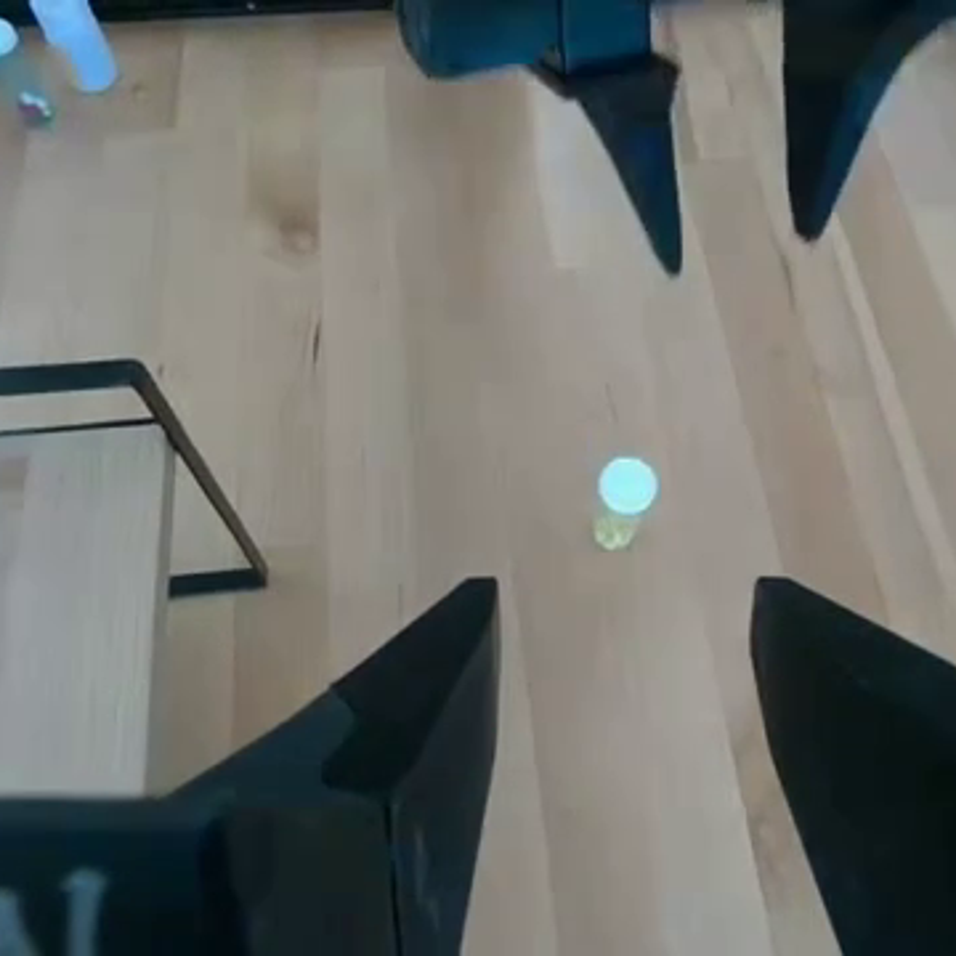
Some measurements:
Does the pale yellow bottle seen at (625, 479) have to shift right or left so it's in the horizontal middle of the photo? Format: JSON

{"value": "left"}

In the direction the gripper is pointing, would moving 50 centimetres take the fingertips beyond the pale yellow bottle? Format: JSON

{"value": true}

